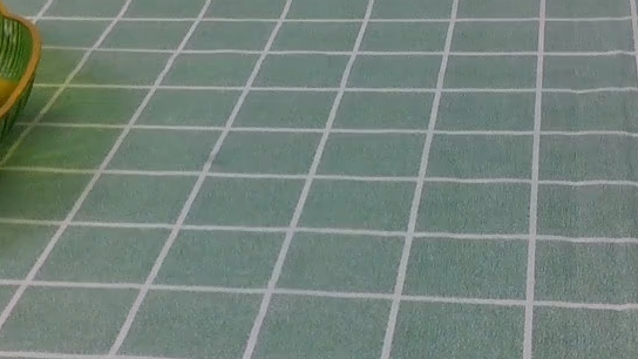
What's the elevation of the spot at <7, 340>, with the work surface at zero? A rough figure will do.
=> 0 millimetres
